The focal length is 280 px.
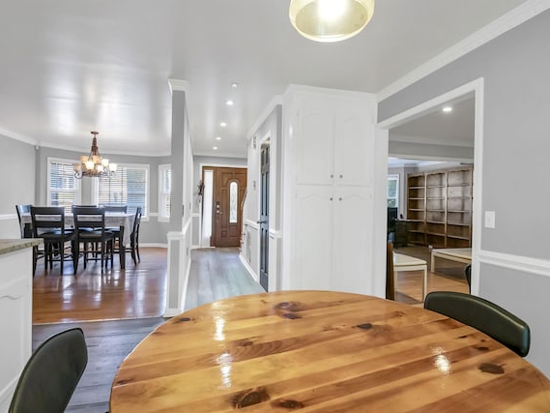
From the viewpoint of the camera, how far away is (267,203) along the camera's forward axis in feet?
13.3

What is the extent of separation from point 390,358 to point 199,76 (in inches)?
115

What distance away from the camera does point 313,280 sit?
10.2ft

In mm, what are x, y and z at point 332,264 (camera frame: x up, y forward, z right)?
(-647, 3162, 640)

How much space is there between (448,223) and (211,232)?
20.9ft

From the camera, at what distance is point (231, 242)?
24.6 feet

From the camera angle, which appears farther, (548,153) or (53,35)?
(53,35)

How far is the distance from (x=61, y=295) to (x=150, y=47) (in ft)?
10.3

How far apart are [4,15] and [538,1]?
3465mm

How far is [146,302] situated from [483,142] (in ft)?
12.1

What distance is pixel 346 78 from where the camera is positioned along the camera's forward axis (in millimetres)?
2864

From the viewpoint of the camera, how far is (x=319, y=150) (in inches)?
124

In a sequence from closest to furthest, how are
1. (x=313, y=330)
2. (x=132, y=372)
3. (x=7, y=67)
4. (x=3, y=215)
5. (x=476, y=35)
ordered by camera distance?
(x=132, y=372) → (x=313, y=330) → (x=476, y=35) → (x=7, y=67) → (x=3, y=215)

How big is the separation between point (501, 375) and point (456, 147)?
5.86 m

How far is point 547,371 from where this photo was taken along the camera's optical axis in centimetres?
162

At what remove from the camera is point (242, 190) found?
7.48 metres

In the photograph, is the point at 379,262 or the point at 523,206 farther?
the point at 379,262

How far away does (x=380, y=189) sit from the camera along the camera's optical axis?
130 inches

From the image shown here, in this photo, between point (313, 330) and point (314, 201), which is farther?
point (314, 201)

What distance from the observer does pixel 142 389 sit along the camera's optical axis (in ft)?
2.20

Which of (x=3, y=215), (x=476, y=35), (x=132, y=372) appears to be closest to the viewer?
(x=132, y=372)

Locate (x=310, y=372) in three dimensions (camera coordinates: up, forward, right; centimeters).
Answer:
(-44, 75, 9)

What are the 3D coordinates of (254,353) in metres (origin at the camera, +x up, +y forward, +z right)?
(-0.43, 0.84, -0.06)
